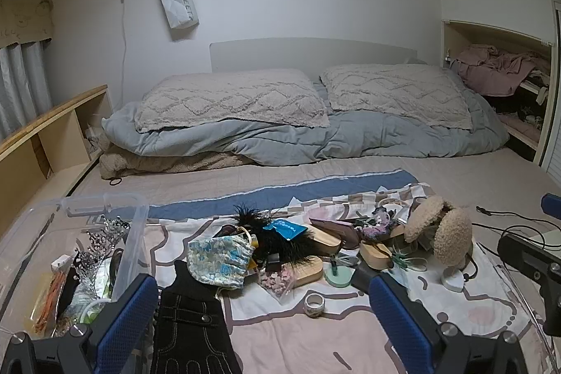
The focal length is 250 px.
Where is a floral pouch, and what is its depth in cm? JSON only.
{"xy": [219, 259], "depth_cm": 45.4}
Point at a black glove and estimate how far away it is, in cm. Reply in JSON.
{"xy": [190, 342], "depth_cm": 34.3}
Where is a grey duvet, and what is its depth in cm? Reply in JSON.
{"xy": [305, 140], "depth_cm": 82.3}
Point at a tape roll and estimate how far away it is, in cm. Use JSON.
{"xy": [315, 305], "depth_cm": 42.3}
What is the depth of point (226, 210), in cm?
66.4
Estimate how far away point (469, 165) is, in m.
0.781
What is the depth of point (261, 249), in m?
0.497
